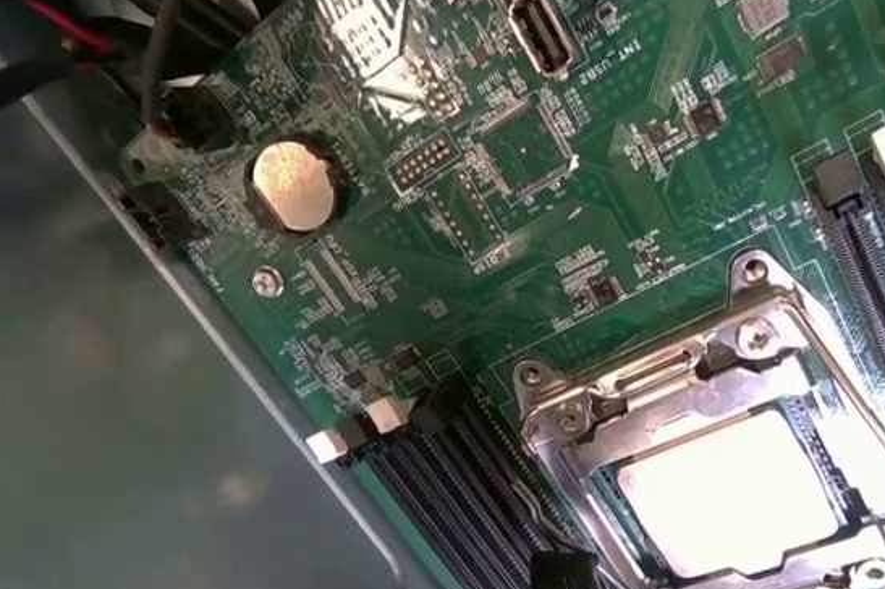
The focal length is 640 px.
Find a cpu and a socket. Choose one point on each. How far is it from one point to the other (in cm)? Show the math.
Cpu: at (732, 487), depth ~ 15.1 cm
Socket: at (732, 449), depth ~ 14.7 cm
Gap across the image ~ 1.0 cm
Depth gap = 15.1 - 14.7 = 0.4 cm
Total distance = sqrt(gap across the image**2 + depth gap**2) = sqrt(1.0**2 + 0.4**2) = 1.1 cm
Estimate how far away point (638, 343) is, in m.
0.149
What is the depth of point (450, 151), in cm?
13.8
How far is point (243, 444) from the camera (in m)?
0.159
